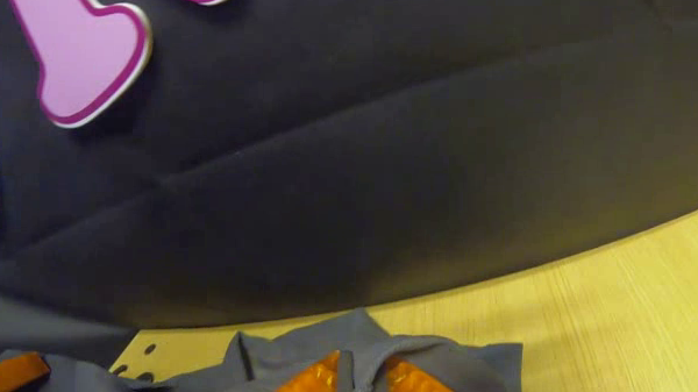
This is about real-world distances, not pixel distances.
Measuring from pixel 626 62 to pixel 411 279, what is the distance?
264 mm

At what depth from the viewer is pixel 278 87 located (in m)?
0.183

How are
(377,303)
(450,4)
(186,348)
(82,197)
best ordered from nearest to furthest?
(450,4)
(82,197)
(377,303)
(186,348)

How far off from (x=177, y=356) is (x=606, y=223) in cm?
56.2

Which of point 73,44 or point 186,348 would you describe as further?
point 186,348

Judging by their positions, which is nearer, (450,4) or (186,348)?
(450,4)

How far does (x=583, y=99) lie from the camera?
0.173 meters

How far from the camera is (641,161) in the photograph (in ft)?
0.668

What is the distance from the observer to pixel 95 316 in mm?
540

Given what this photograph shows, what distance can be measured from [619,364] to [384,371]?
8.11 inches

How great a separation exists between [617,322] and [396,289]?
0.205 metres

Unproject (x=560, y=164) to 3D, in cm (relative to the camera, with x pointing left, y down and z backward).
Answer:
(-13.5, -2.3, -21.2)

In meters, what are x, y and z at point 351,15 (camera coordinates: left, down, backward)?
(-0.001, -0.094, -0.154)

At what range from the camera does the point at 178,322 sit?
1.576ft

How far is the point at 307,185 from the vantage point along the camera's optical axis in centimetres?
23.6

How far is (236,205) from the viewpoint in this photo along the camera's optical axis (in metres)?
0.253

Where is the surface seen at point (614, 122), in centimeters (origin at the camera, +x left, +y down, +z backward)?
(-16.2, -5.0, -18.2)

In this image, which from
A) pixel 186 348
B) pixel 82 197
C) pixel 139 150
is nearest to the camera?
pixel 139 150

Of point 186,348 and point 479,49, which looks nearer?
point 479,49

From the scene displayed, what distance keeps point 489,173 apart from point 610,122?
0.088 meters

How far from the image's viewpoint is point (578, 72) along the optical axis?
0.162 metres

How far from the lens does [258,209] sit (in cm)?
25.7

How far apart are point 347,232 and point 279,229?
5.0 cm
